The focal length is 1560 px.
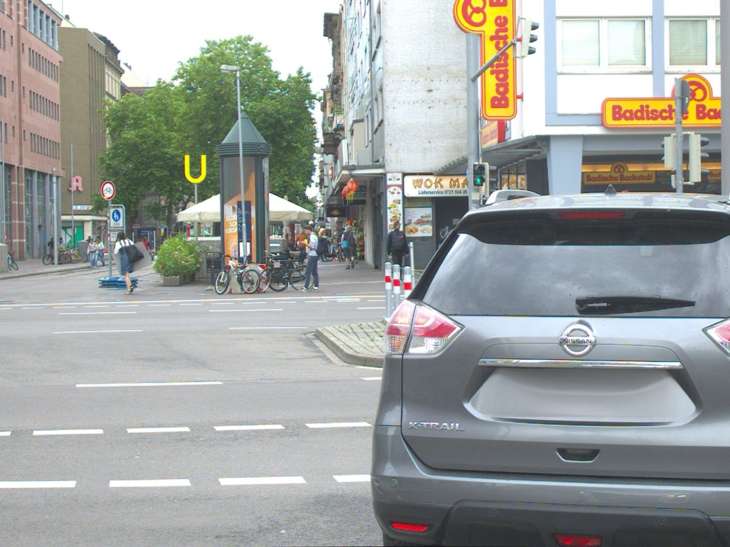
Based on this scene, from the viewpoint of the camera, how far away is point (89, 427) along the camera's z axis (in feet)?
41.2

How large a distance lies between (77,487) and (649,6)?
31254 millimetres

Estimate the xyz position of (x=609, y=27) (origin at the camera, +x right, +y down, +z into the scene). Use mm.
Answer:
(6062, -6058, 38594)

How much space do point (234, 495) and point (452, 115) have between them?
145 ft

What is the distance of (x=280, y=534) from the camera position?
8.08 meters

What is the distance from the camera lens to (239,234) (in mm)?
48046

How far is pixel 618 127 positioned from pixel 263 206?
1149 cm

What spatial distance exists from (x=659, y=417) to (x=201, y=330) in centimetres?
2136

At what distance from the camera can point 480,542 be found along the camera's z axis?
5573mm

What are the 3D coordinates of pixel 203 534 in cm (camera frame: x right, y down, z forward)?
(-83, 133, 804)

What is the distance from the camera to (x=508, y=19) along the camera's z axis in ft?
133

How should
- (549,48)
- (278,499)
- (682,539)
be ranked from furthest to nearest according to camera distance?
(549,48) > (278,499) > (682,539)

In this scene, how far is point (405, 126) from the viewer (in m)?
52.7

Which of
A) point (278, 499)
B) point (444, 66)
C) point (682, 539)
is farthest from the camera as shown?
point (444, 66)

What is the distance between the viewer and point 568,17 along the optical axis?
3836cm

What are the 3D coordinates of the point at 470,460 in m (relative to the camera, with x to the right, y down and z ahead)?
(0.37, 0.65, 5.46)

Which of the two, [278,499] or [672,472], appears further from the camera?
[278,499]

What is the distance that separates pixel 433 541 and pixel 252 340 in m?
18.7

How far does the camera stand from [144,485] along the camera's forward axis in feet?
31.4

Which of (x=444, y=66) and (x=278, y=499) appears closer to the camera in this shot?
(x=278, y=499)

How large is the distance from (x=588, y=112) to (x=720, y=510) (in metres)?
33.8

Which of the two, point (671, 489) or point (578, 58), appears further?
point (578, 58)

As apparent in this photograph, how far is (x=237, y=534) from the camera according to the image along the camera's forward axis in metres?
8.07
